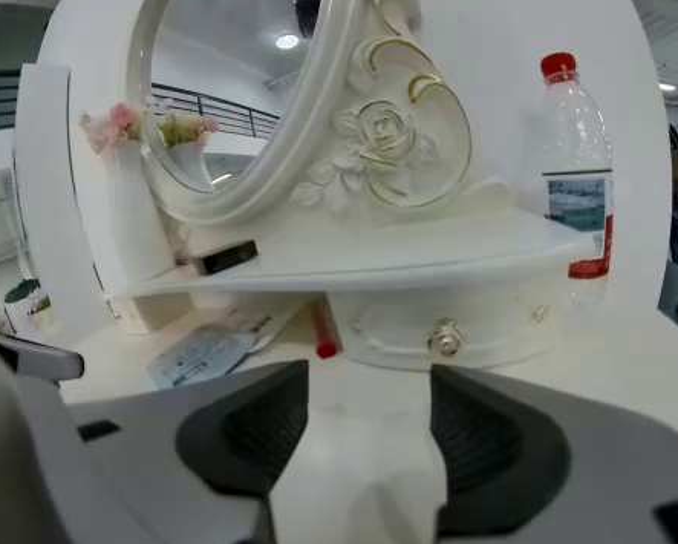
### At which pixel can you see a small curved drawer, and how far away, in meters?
<466, 330>, 0.129m

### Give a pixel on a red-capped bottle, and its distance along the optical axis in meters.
<574, 186>, 0.111m

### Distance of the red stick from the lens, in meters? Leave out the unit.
0.243

